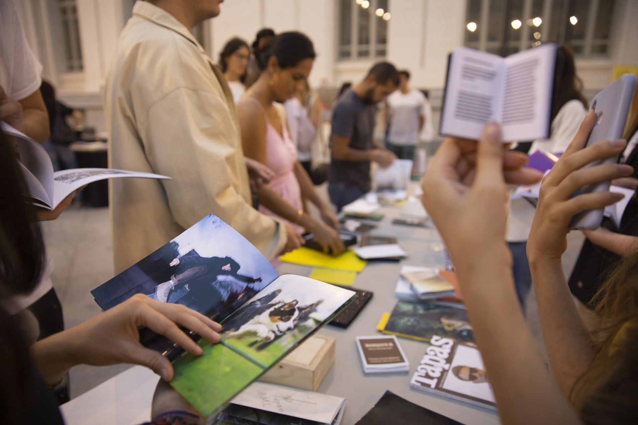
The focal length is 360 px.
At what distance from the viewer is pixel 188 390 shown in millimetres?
460

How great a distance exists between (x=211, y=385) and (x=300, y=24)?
10115 millimetres

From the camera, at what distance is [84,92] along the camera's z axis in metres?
9.45

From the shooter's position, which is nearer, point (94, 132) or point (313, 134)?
point (313, 134)

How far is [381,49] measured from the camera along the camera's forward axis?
9781 mm

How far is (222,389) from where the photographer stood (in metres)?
0.44

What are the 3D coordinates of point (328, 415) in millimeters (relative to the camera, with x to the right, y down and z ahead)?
(18, 407, 713)

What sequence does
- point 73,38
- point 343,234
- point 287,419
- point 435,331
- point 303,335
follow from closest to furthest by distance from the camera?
1. point 303,335
2. point 287,419
3. point 435,331
4. point 343,234
5. point 73,38

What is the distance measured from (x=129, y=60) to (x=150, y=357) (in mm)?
763

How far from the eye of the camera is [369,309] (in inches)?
48.8

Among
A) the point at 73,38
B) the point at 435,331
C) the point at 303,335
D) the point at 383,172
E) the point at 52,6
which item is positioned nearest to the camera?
the point at 303,335

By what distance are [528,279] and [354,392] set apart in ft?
4.09

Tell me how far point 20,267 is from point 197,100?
589mm

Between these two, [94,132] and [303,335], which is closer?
[303,335]

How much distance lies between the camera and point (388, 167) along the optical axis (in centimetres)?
300

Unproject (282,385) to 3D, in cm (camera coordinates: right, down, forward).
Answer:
(-9, 41, 84)

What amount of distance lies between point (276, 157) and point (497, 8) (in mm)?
9346

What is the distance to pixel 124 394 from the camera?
84cm

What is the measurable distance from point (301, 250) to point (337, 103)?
4.81 feet

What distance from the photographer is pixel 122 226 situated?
0.96 m

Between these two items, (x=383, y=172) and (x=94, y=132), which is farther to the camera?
(x=94, y=132)

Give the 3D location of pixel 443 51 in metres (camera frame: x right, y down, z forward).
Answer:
(3.02, -3.89, 8.63)

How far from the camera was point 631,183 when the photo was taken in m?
1.20
